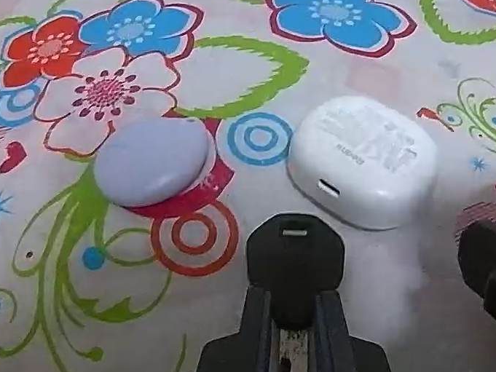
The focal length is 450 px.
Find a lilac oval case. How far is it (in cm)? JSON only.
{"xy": [154, 162], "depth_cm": 15.6}
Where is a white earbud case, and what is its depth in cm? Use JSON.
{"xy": [362, 162], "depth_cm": 14.3}
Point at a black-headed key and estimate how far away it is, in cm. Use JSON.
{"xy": [296, 260], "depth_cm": 12.8}
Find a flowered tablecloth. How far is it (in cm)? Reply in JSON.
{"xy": [209, 28], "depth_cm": 22.5}
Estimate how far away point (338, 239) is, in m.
0.138
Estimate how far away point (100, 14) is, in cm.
23.8
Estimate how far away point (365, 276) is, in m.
0.141
